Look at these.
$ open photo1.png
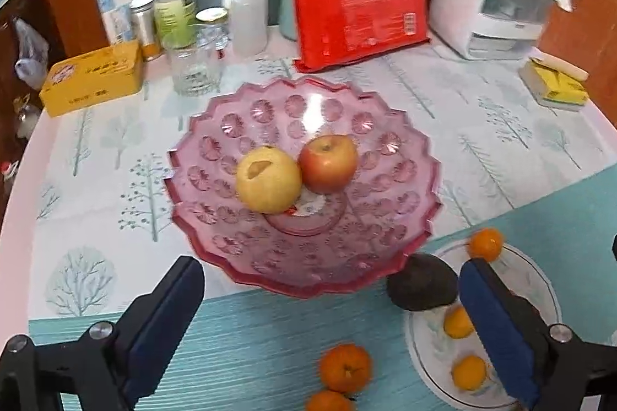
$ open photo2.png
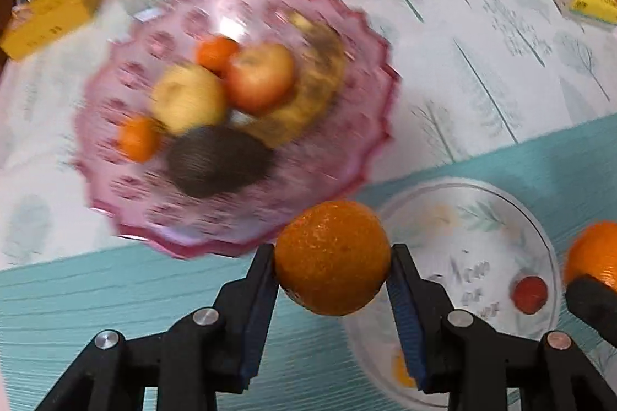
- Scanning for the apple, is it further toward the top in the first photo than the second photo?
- no
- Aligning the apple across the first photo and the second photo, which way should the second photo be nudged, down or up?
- down
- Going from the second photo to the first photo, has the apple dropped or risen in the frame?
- dropped
